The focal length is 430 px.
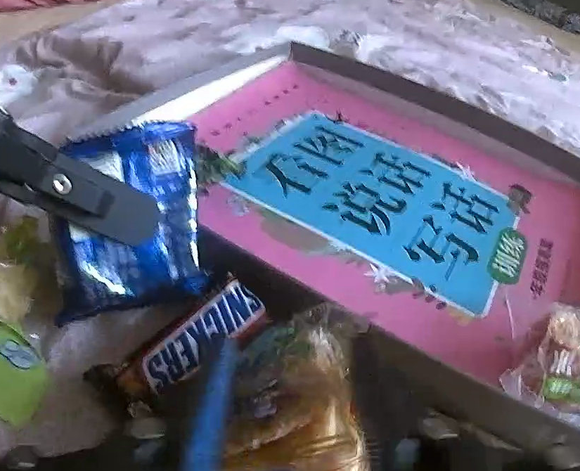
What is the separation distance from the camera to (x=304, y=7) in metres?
0.579

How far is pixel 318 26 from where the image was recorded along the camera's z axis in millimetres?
485

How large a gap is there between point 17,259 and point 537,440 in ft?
0.725

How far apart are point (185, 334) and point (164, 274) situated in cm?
2.4

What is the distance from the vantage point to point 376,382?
9.6 centimetres

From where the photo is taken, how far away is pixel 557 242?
232 mm

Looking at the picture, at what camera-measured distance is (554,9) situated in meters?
1.289

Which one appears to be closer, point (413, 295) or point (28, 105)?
point (413, 295)

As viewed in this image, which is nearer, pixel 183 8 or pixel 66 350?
pixel 66 350

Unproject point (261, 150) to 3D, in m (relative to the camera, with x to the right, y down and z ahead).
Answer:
(-0.018, -0.054, 0.272)

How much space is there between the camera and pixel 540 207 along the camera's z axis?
0.256 m

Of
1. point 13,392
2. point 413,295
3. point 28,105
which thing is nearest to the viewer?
point 13,392

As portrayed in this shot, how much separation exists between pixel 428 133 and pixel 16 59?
395 millimetres

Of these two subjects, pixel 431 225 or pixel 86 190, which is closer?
pixel 86 190

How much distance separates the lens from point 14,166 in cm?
9.3

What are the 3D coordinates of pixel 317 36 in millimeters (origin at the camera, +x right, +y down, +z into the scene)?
(30, -221, 446)

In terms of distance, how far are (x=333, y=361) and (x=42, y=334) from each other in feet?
0.417

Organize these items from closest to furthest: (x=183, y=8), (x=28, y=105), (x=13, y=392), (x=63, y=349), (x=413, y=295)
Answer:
(x=13, y=392)
(x=63, y=349)
(x=413, y=295)
(x=28, y=105)
(x=183, y=8)

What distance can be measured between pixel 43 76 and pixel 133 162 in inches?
11.13

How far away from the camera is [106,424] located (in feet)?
0.460

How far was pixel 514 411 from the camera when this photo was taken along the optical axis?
129 millimetres

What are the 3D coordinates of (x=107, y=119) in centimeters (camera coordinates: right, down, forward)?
(-10.7, -6.8, 23.2)

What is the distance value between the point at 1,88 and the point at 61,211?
31.1cm
